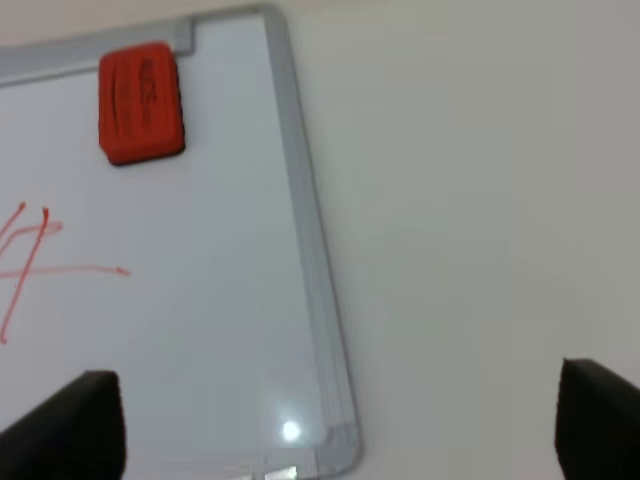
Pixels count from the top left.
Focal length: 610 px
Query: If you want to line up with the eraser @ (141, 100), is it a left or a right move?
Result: left
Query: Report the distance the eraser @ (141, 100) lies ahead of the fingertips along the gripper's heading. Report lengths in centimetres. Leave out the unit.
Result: 35.6
